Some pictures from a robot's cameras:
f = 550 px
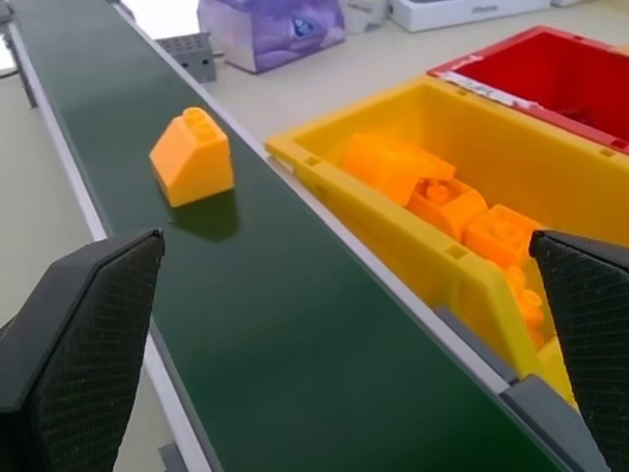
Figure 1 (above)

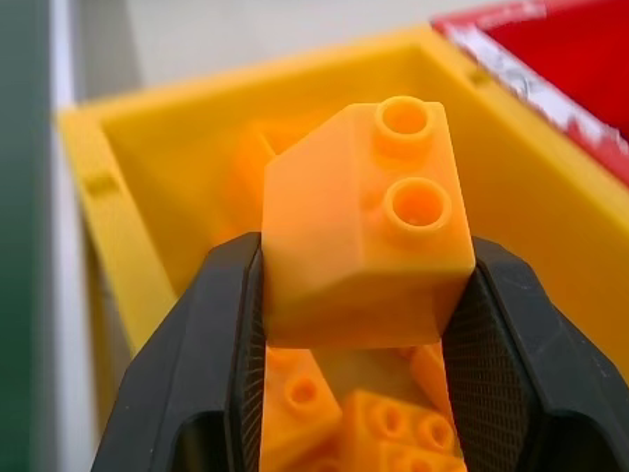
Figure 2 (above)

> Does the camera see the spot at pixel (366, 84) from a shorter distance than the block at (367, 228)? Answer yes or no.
no
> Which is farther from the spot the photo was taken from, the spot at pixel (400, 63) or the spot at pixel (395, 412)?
the spot at pixel (400, 63)
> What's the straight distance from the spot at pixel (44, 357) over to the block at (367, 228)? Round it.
about 7 centimetres
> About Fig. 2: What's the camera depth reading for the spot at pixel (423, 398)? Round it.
about 16 centimetres
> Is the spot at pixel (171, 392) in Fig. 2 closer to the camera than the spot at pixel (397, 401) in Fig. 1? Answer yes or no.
yes
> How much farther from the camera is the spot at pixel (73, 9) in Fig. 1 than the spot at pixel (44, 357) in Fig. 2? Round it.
39 centimetres
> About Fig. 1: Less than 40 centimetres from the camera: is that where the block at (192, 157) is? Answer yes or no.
yes
